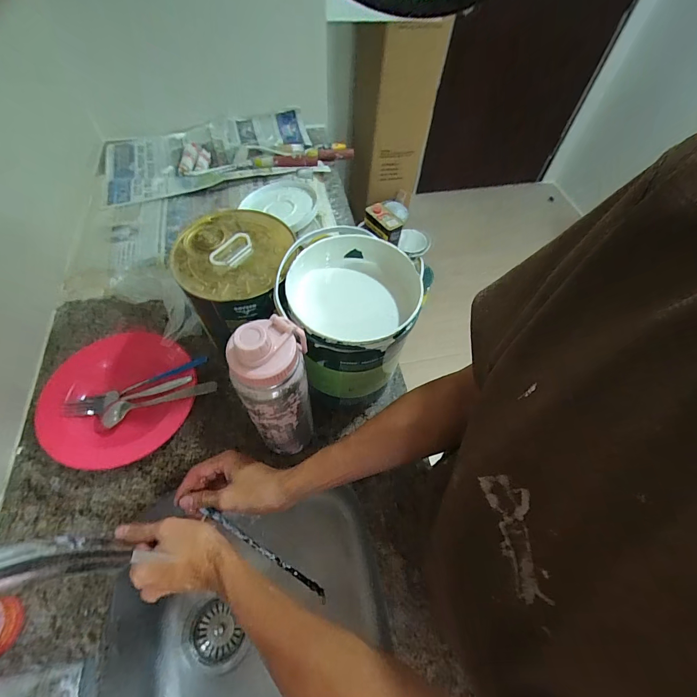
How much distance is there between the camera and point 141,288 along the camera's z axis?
0.641 meters

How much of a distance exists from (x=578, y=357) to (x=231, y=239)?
421 mm

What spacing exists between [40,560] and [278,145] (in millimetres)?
985

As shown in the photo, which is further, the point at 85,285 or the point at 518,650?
the point at 85,285

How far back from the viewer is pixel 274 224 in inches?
19.32

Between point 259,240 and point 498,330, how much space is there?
12.91 inches

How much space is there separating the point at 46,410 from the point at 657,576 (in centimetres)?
68.2

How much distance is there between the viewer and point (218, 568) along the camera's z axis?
35.2 centimetres

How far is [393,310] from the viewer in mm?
459

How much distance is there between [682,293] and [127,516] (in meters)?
0.609

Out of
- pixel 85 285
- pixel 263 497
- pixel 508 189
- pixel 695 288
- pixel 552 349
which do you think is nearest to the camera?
pixel 695 288

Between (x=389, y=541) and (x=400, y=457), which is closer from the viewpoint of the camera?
(x=400, y=457)

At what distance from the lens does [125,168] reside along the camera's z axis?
0.893 metres

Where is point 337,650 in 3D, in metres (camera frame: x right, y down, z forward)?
(-0.009, 0.238, 0.280)

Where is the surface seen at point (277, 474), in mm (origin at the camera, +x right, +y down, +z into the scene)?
(-84, 148, 417)

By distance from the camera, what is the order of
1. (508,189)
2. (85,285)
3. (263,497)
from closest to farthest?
(263,497), (85,285), (508,189)

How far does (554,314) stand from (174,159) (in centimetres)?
108.5

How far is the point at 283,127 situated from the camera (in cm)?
100.9

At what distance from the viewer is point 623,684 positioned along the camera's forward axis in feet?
0.562

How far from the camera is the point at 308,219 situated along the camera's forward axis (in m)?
0.705

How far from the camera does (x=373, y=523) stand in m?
0.483

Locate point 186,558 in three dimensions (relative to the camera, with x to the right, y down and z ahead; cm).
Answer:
(-16.6, 21.5, 36.3)

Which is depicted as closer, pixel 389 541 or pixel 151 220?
pixel 389 541
